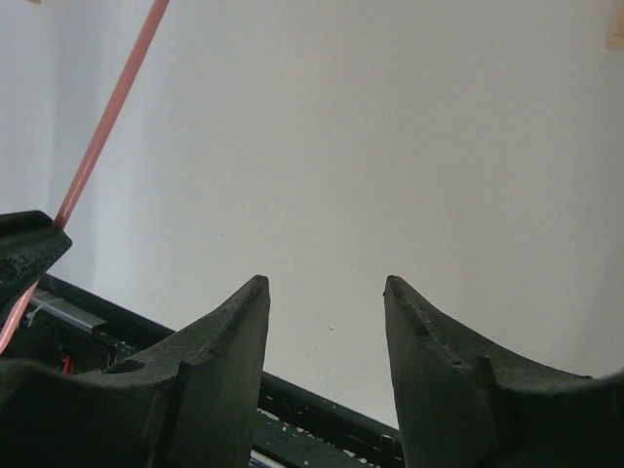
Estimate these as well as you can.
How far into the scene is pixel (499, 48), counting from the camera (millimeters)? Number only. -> 303
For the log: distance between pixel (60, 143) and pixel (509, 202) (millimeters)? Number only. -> 497
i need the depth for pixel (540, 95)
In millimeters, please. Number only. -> 295
